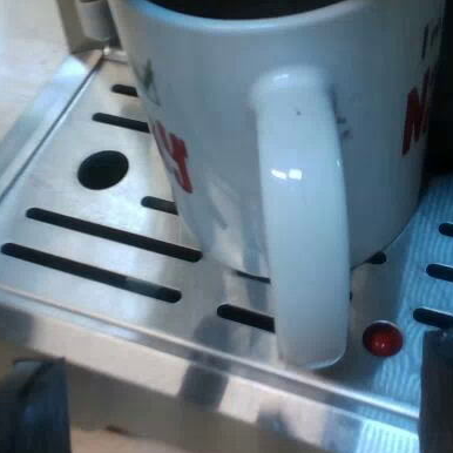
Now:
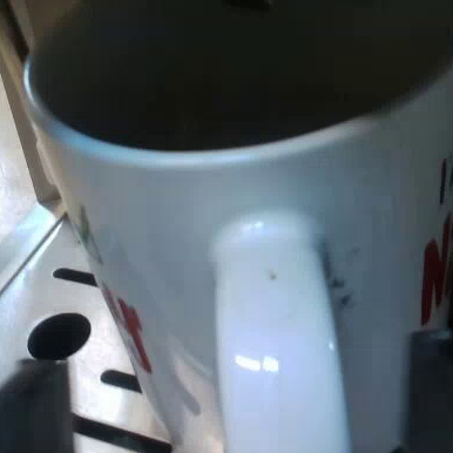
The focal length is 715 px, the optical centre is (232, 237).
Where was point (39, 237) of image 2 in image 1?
[75, 85]
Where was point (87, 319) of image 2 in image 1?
[125, 156]
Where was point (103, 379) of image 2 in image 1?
[143, 203]
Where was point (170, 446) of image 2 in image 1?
[201, 253]
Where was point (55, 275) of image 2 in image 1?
[94, 118]
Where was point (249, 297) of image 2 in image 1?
[278, 127]
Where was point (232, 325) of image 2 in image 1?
[267, 146]
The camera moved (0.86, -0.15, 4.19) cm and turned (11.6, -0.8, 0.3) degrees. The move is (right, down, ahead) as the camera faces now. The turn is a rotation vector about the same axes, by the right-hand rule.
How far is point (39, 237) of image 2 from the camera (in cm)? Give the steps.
In image 1: (75, 85)
Lens distortion: small
Without the rotation = (75, 85) rotated by (-11.6, 0.8, -0.3) degrees = (88, 233)
Disparity in x = 88 − 39 = 49 px
Pixels from centre = 88 − 232 = -144 px
Depth = (focal length × move right − pixels from centre × move ahead) / disparity = (715 × 0.86 − (-144) × 4.19) / 49 = (614.9 − (-603.36)) / 49 = 1218.26 / 49 = 24.9 cm
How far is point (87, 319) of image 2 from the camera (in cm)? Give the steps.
In image 1: (125, 156)
Lens distortion: small
Without the rotation = (125, 156) rotated by (-11.6, 0.8, -0.3) degrees = (135, 302)
Disparity in x = 135 − 87 = 48 px
Pixels from centre = 135 − 232 = -97 px
Depth = (focal length × move right − pixels from centre × move ahead) / disparity = (715 × 0.86 − (-97) × 4.19) / 48 = (614.9 − (-406.43)) / 48 = 1021.33 / 48 = 21.3 cm
